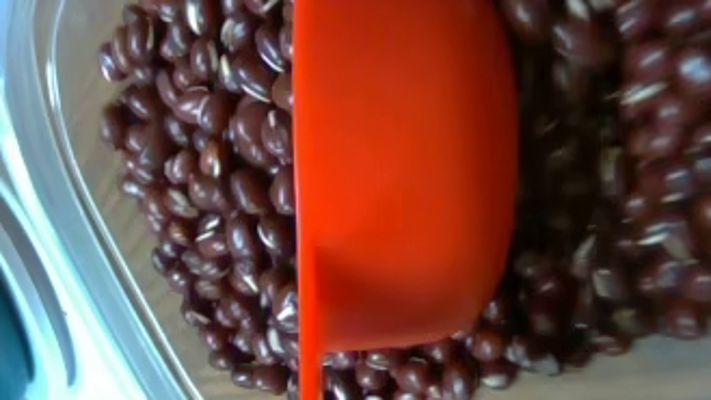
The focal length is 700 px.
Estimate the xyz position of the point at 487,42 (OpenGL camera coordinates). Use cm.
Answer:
(1.8, 2.2, -10.1)

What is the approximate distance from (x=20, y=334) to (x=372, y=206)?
290 millimetres

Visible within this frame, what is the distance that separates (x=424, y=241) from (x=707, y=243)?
0.037 m

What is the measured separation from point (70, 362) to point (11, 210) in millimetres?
78

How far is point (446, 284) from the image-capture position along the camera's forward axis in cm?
9.8

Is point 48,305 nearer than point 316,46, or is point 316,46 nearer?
point 316,46

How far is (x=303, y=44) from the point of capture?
3.77 inches

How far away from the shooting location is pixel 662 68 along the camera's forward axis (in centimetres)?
9.0

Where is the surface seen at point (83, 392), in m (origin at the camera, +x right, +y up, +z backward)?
(-0.143, -0.101, -0.359)

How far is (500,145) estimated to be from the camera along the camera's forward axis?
0.100 metres

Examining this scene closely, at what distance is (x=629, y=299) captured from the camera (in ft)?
0.344

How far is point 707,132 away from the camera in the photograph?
0.089 m

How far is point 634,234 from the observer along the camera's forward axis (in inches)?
3.97

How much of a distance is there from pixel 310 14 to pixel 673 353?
0.326 feet

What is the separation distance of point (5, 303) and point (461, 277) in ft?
0.932

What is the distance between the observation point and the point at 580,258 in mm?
109

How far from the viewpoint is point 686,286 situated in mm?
95

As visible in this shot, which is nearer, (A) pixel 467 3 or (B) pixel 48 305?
(A) pixel 467 3

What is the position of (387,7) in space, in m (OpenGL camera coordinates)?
(0.004, 0.026, -0.098)

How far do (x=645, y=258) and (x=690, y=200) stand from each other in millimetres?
12
